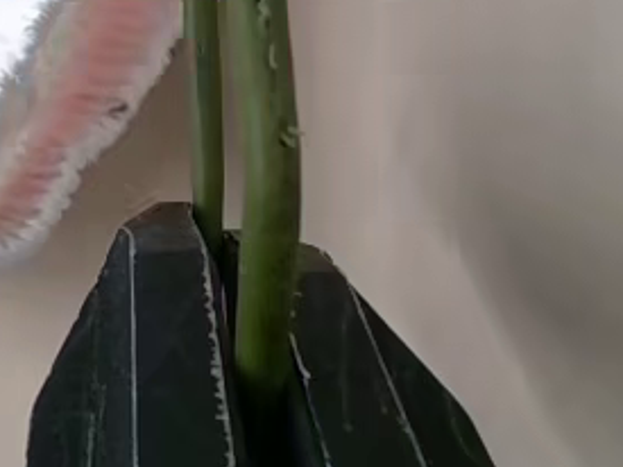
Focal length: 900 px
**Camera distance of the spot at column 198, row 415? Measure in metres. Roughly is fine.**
0.06 m

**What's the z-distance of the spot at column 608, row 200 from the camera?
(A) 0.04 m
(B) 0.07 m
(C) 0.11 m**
C

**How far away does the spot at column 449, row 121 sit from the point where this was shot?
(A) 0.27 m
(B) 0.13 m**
B

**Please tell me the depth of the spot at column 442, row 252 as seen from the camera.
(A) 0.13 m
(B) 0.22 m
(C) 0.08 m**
A

